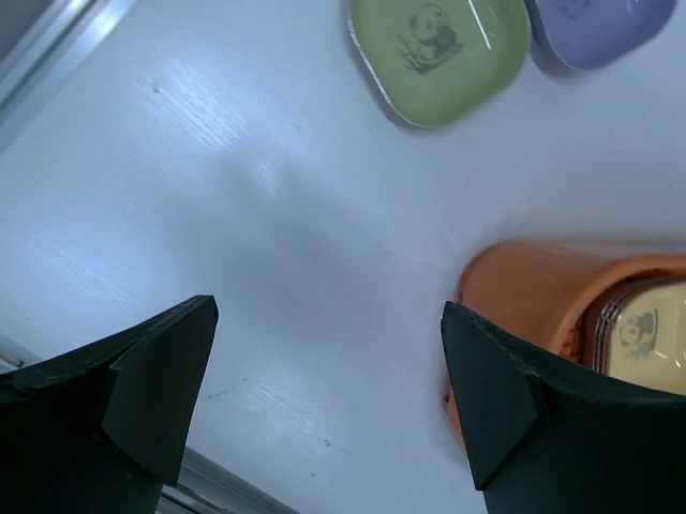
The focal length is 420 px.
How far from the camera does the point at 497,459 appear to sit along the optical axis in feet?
0.308

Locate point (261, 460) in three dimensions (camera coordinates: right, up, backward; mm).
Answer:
(-85, -206, -432)

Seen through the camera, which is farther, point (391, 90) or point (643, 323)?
point (643, 323)

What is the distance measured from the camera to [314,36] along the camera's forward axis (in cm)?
34.7

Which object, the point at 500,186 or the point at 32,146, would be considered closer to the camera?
the point at 32,146

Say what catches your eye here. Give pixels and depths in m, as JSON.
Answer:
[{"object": "purple plate", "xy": [600, 32], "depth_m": 0.396}, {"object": "green plate", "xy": [440, 54], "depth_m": 0.373}]

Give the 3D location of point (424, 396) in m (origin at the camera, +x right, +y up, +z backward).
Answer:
(0.089, -0.148, -0.458)

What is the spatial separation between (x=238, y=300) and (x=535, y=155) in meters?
0.323

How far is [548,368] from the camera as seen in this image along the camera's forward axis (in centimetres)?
8.5

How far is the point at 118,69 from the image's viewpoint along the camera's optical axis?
0.321m

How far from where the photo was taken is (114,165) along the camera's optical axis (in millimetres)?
336

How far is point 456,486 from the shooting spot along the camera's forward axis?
50.0 cm

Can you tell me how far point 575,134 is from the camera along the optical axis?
42.3cm

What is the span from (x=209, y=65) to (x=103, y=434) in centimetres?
32.2

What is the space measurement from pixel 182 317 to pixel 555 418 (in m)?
0.097

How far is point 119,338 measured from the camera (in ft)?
0.332

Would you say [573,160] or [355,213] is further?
[573,160]

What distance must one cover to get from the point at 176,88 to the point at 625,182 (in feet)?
1.500
